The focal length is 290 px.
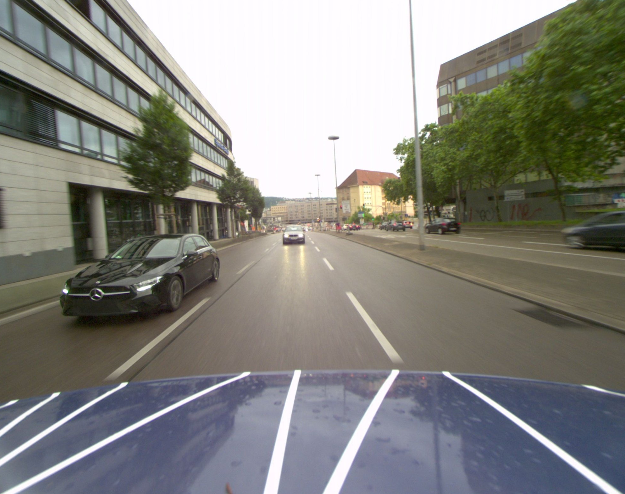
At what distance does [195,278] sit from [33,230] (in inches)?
376

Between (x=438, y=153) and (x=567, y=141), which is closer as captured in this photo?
(x=567, y=141)

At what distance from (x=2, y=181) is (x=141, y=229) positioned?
37.3 feet

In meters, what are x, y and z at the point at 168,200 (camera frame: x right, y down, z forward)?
(-7.00, -2.27, 13.57)

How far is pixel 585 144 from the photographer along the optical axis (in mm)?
20748

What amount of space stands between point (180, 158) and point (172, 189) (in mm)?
1581

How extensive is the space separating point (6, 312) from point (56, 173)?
9.68 m

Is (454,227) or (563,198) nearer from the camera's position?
(454,227)

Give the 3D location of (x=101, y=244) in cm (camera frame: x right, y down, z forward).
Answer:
(-1174, -16, 1549)

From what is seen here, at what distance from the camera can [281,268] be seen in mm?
10855

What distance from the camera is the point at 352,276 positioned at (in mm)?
8704

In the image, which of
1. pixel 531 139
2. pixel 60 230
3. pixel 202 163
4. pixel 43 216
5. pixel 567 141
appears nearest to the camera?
pixel 43 216

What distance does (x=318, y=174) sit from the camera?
216ft

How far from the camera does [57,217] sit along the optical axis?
11928 millimetres

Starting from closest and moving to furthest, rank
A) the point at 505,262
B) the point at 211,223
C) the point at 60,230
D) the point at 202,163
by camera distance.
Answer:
1. the point at 505,262
2. the point at 60,230
3. the point at 202,163
4. the point at 211,223

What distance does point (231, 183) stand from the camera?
26.8 meters

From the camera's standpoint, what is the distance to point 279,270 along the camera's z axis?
1031cm

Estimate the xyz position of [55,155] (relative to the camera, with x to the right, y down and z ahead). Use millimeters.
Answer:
(-11267, -3960, 11832)

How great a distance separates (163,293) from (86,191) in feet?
49.3

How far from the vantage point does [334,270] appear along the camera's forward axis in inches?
385

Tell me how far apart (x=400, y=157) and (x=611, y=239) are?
40.4 m

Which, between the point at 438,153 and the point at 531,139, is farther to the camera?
the point at 438,153

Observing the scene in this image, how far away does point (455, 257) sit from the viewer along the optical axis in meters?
10.5
